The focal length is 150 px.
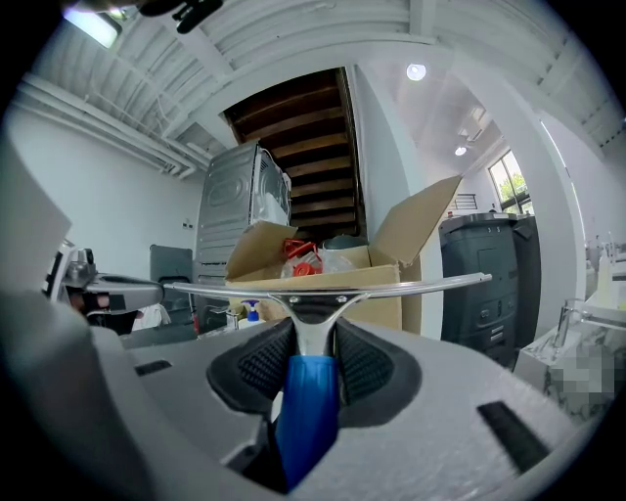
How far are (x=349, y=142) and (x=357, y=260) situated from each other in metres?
1.282

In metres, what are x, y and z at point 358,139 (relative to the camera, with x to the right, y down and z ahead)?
(0.536, -1.303, 1.521)

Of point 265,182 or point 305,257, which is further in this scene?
point 265,182

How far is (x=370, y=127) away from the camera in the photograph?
95.2 centimetres

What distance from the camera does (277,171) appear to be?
1.080 m

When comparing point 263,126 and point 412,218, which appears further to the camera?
point 263,126

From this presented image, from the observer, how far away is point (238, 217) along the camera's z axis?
0.784m

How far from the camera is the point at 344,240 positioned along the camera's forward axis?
1.238 metres

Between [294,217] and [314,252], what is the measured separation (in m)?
1.971

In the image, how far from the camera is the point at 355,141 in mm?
1549

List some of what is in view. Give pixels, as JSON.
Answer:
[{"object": "blue handle", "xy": [305, 416]}, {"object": "dark bin", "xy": [479, 305]}, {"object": "blade", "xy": [411, 285]}]

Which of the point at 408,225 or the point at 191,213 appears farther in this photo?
the point at 191,213

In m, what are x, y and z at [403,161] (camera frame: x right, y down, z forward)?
(0.388, -0.369, 0.532)

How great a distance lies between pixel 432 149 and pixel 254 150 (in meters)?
2.766

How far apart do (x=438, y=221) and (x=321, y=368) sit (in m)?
0.333

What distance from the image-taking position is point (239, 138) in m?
1.363

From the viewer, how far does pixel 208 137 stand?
4.595ft

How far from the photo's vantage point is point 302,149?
1.455m
